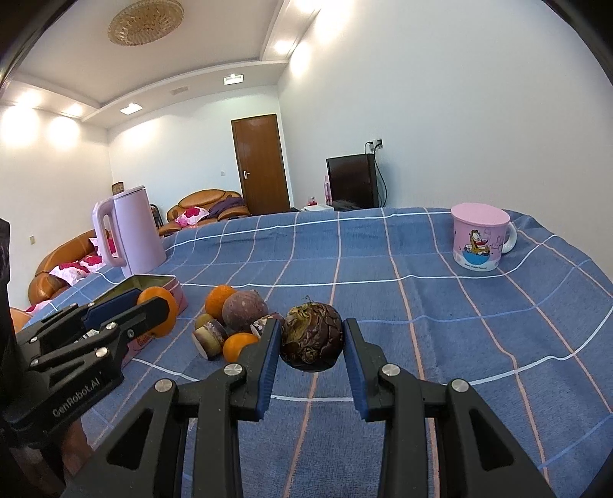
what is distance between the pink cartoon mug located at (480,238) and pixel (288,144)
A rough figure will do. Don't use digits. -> four thousand two hundred forty millimetres
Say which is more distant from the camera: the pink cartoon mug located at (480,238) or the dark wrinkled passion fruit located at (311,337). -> the pink cartoon mug
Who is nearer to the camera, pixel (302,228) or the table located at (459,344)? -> the table located at (459,344)
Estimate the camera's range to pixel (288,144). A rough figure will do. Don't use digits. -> three thousand eight hundred eighty-seven millimetres
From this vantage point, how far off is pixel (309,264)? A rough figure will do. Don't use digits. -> three hundred ninety-five millimetres
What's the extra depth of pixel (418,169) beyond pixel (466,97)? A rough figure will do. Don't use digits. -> five hundred thirty millimetres
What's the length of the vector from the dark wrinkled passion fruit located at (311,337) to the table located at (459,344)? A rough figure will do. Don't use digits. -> one hundred sixty-two millimetres
